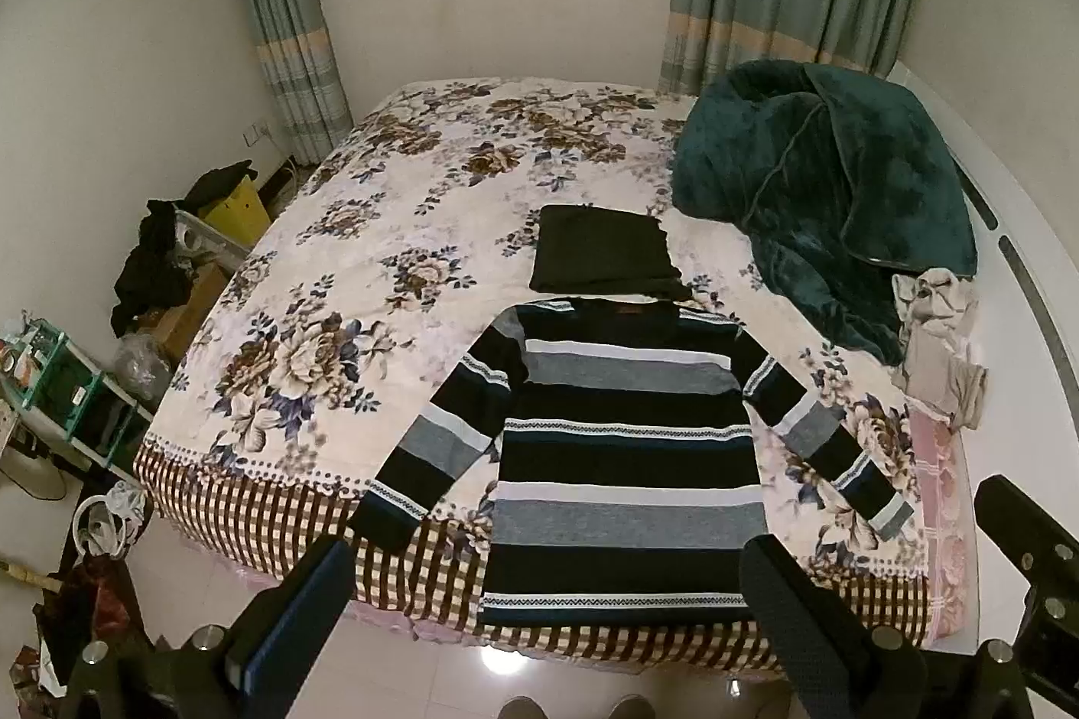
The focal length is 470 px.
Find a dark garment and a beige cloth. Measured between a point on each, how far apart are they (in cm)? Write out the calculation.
Dark garment: at (589, 251), depth ≈ 94.9 cm
Beige cloth: at (934, 302), depth ≈ 75.1 cm
Difference across the image ≈ 76.4 cm
Depth difference = 94.9 - 75.1 = 19.8 cm
Straight-line distance = sqrt(difference across the image^2 + depth difference^2) = sqrt(76.4^2 + 19.8^2) = 78.9 cm
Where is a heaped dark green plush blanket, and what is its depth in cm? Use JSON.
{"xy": [828, 164], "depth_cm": 86.1}
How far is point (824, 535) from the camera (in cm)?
66.6
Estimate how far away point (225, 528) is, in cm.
70.6
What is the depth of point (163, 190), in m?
1.28
